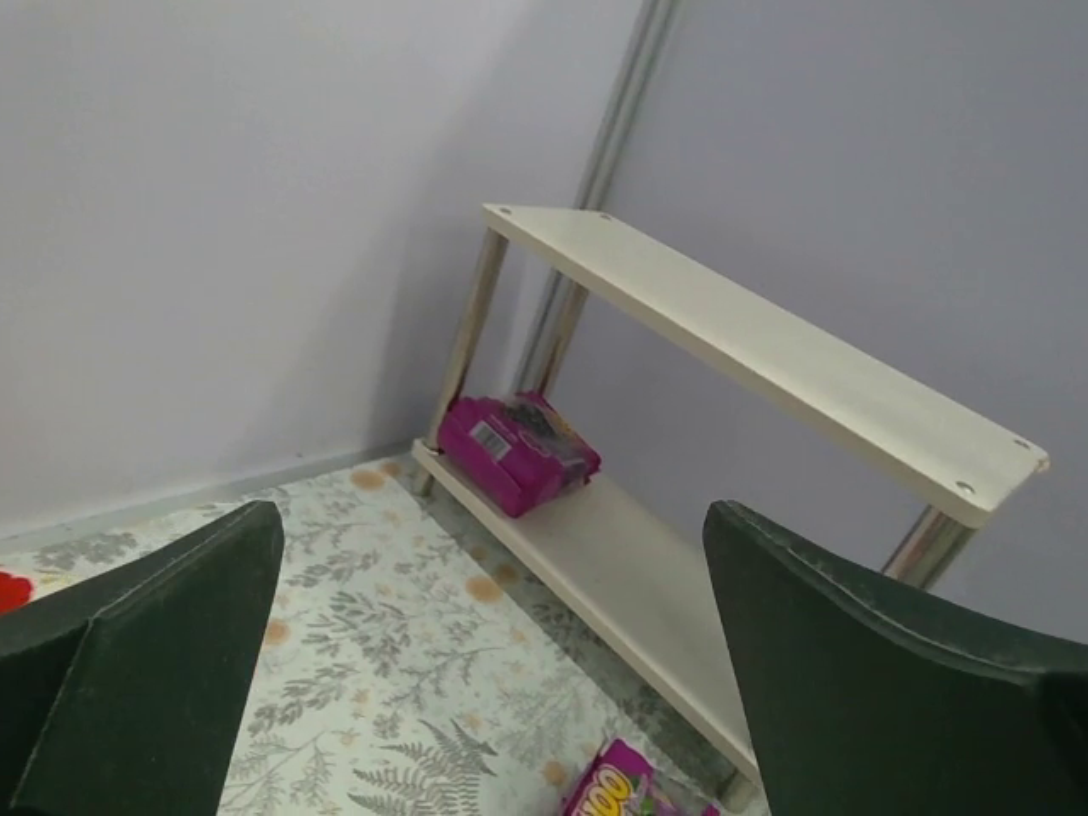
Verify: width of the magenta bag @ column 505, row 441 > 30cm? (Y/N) N
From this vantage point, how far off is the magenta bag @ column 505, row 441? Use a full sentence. Relative to the camera, the magenta bag @ column 505, row 441 sits at a depth of 77.4cm.
